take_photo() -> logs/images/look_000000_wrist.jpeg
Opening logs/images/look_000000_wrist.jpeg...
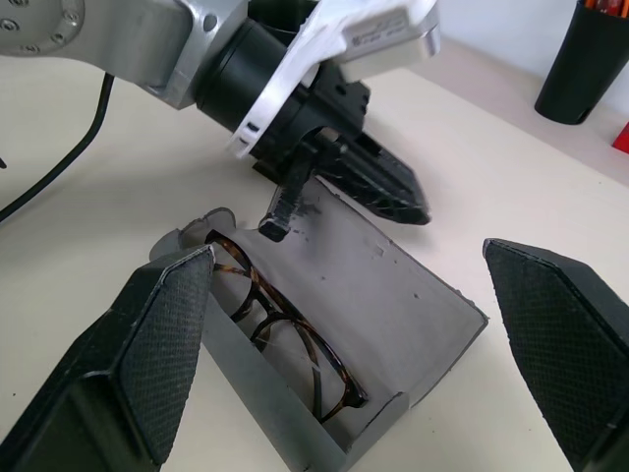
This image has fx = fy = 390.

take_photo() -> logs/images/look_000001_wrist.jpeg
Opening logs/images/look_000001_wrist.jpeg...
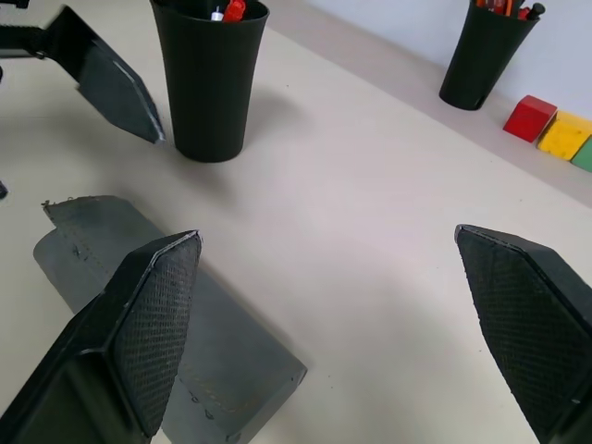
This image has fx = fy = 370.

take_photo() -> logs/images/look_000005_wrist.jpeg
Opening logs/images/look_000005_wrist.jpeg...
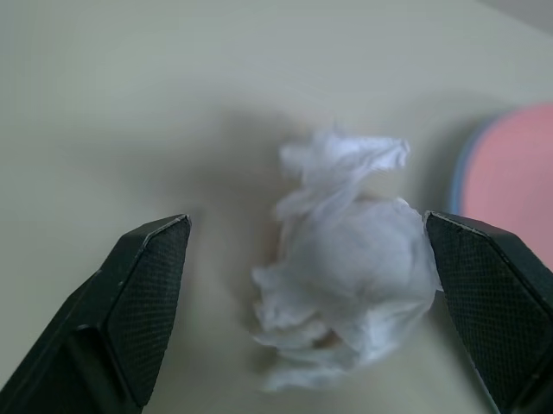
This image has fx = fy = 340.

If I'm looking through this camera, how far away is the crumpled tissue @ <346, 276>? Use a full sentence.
From the lens, the crumpled tissue @ <346, 276> is about 9.4 centimetres away.
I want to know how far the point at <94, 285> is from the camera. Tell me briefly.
The point at <94, 285> sits 6.2 centimetres from the camera.
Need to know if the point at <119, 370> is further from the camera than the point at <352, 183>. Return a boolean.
false
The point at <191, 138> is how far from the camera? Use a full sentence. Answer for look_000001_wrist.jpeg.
The image puts the point at <191, 138> at a depth of 28.5 centimetres.
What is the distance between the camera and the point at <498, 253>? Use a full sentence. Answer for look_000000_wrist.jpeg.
Seen from the camera, the point at <498, 253> lies at a depth of 9.5 centimetres.
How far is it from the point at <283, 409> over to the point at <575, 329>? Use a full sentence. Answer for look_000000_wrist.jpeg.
Measured point to point, the point at <283, 409> and the point at <575, 329> are 11.4 centimetres apart.
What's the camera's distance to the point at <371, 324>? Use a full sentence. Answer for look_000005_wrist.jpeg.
Seen from the camera, the point at <371, 324> lies at a depth of 9.1 centimetres.
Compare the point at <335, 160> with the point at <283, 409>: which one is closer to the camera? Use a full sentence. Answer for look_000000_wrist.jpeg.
Of the point at <335, 160> and the point at <283, 409>, the shallower in depth is the point at <283, 409>.
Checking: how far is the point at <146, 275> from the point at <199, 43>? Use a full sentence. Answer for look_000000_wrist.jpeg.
The vector from the point at <146, 275> to the point at <199, 43> has a length of 13.2 centimetres.
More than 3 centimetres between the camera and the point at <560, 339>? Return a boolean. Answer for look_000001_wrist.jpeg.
true
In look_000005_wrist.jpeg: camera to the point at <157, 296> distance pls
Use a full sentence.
The point at <157, 296> has a depth from the camera of 7.5 centimetres.
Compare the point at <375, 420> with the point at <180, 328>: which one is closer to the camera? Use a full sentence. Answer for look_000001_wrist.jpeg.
Of the point at <375, 420> and the point at <180, 328>, the one in front from the camera's view is the point at <180, 328>.
